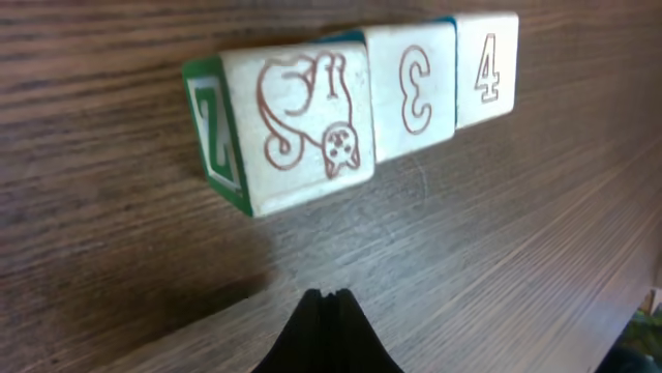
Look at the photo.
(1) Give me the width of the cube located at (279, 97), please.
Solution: Around 0.039 meters.
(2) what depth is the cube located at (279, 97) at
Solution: Around 0.059 meters.
